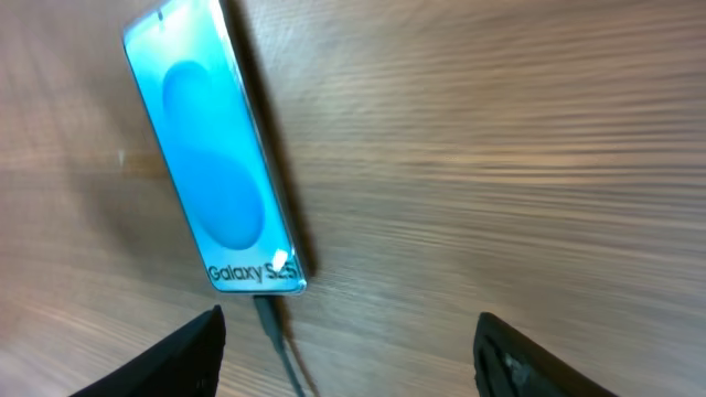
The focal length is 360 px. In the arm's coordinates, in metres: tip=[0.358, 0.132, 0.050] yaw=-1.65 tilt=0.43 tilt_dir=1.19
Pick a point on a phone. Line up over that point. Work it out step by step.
Phone: at (182, 54)
Going straight down, the gripper lands at: (411, 239)
Error right in the image ≈ -0.111 m
Error up in the image ≈ 0.075 m
Image right, in the arm's axes = (cos(yaw), sin(yaw)) = (cos(-1.65), sin(-1.65)) = (-0.079, -0.997)
Image up, in the arm's axes = (-sin(yaw), cos(yaw)) = (0.997, -0.079)
Move = error right × image right + error up × image up = -0.111 × (-0.079, -0.997) + 0.075 × (0.997, -0.079) = (0.084, 0.105) m
New position = tip + move = (0.358, 0.132) + (0.084, 0.105) = (0.442, 0.237) m
Distance to move = √(0.084² + 0.105²) = 0.134 m
Lined up before moving (within 0.02 m)? 0.134 ≥ 0.02, so no
